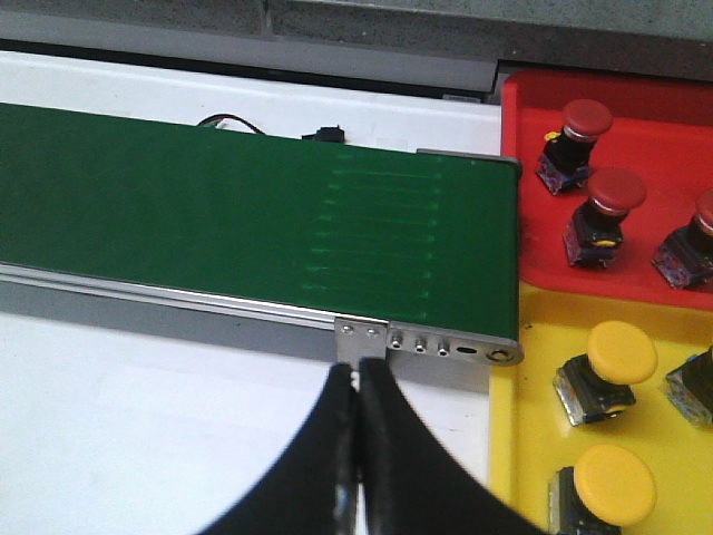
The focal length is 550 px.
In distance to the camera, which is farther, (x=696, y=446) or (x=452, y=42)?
(x=452, y=42)

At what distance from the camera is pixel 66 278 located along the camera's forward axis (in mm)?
352

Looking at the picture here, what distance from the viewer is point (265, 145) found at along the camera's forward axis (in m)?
0.418

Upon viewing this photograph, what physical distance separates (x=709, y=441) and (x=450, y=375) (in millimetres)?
164

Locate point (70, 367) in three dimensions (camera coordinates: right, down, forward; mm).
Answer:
(-199, 79, 391)

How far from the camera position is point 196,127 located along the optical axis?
1.412 ft

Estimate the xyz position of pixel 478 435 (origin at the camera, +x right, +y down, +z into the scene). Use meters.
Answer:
(0.081, 0.117, 0.356)

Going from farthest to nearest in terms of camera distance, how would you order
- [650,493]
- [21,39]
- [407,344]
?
[21,39]
[407,344]
[650,493]

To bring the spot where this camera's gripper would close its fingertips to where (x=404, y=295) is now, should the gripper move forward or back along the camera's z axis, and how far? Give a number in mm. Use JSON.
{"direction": "forward", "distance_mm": 221}

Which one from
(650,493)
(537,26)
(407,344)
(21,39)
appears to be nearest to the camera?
(650,493)

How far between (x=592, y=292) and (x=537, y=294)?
0.117ft

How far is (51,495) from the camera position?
0.339 m

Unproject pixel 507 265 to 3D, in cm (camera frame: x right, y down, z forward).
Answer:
(9.8, 0.7, 35.0)

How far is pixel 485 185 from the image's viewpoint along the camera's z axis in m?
0.391

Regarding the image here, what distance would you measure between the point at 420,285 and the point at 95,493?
0.237 metres

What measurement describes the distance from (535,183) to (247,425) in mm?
313

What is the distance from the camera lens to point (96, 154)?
414 millimetres

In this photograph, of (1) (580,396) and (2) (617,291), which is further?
(2) (617,291)

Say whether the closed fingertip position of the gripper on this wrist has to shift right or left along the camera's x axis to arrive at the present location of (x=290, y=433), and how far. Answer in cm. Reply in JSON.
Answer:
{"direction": "left", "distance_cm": 4.4}

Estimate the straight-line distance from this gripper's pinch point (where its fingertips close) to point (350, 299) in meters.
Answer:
0.221

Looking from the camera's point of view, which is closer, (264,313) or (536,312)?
(264,313)

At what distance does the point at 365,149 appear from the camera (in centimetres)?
41.5

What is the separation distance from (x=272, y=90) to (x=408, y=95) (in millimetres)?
141

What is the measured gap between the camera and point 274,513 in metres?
0.064

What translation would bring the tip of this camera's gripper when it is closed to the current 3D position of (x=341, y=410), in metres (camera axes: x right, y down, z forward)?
(-0.005, -0.006, -0.026)

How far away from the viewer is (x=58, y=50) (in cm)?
61.3

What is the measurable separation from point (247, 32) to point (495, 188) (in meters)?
0.301
